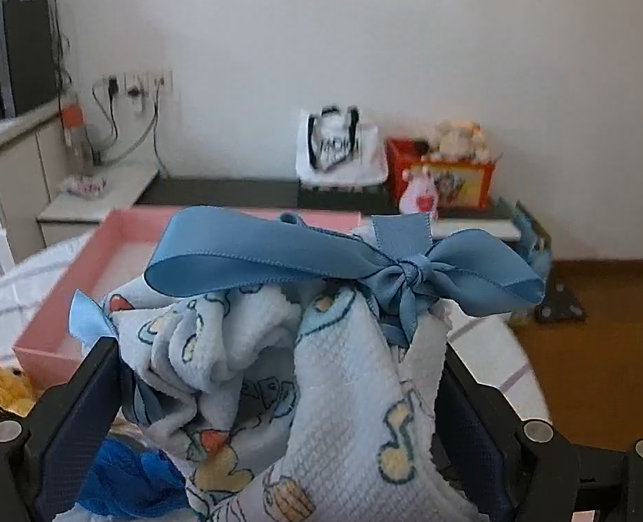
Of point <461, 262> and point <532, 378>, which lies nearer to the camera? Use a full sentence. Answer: Of point <532, 378> and point <461, 262>, the one nearer the lens is point <461, 262>.
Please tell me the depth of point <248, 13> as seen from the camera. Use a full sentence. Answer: The distance between the camera and point <248, 13> comes out to 1.258m.
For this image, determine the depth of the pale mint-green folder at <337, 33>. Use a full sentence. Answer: I can't find the pale mint-green folder in this picture.
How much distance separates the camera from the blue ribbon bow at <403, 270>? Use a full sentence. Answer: The blue ribbon bow at <403, 270> appears at a camera distance of 0.098m.
